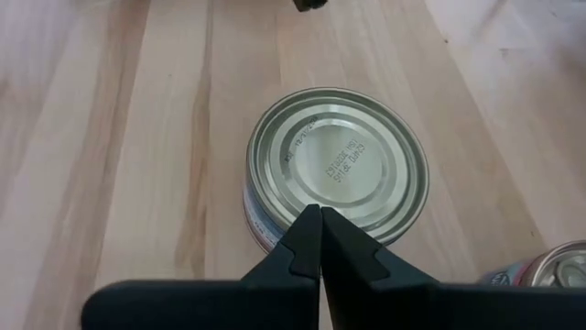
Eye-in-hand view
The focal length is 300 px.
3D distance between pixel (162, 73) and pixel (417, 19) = 18 centimeters
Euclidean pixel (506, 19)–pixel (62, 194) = 31 centimeters
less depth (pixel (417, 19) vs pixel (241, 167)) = Pixel (241, 167)
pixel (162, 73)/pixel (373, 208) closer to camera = Pixel (373, 208)
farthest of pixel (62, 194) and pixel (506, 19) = Pixel (506, 19)
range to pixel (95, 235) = 12 centimeters
